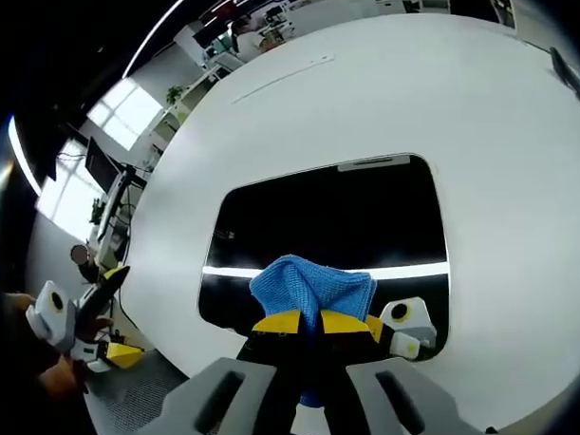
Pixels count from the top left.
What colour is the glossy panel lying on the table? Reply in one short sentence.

The glossy panel is black.

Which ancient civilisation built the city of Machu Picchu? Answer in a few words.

The Inca

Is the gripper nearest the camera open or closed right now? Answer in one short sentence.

The gripper is closed on the cloth.

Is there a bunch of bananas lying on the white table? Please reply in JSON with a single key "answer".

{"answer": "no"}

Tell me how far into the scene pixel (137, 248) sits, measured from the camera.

40.3cm

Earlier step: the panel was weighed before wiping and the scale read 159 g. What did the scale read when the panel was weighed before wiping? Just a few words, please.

159 g

